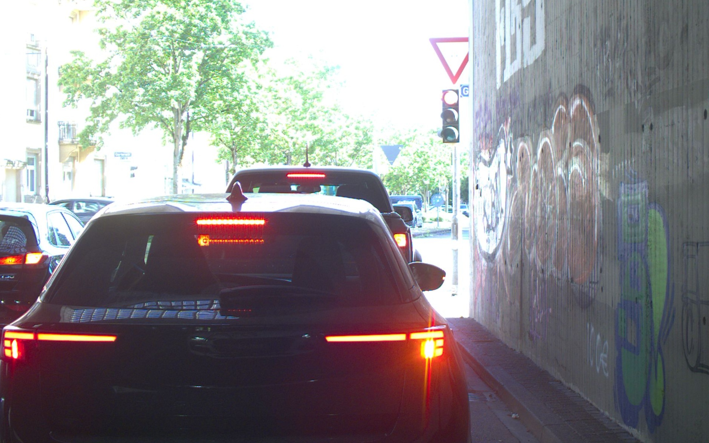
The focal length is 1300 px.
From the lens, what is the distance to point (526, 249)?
40.3 ft

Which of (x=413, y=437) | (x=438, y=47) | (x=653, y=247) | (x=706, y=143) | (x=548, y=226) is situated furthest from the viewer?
(x=438, y=47)

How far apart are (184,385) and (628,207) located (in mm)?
4471

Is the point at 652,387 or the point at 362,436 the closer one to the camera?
the point at 362,436

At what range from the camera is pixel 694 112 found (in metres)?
6.69

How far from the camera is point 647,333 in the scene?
25.0ft

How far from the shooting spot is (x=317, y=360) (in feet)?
13.7

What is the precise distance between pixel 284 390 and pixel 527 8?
838 centimetres

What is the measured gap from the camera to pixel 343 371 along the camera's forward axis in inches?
170

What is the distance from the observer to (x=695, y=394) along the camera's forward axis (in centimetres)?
657

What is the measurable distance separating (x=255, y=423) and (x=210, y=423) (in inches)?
5.7

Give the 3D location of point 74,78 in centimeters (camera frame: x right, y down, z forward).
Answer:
(-1210, -613, 5603)

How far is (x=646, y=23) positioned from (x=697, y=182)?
139cm

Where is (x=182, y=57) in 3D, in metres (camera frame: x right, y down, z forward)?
(-7.71, -7.32, 58.16)

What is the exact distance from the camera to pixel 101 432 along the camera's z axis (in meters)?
4.31

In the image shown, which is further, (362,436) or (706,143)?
(706,143)

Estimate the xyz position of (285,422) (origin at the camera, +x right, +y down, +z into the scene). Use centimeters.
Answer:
(-23, 66, 427)

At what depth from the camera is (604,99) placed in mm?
8842

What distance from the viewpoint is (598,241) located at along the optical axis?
355 inches

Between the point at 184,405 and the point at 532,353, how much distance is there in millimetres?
7952

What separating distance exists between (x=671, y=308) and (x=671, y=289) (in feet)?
0.36

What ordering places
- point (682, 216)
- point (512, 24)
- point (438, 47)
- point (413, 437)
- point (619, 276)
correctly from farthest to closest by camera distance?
point (438, 47), point (512, 24), point (619, 276), point (682, 216), point (413, 437)

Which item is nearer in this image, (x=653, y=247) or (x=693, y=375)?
(x=693, y=375)
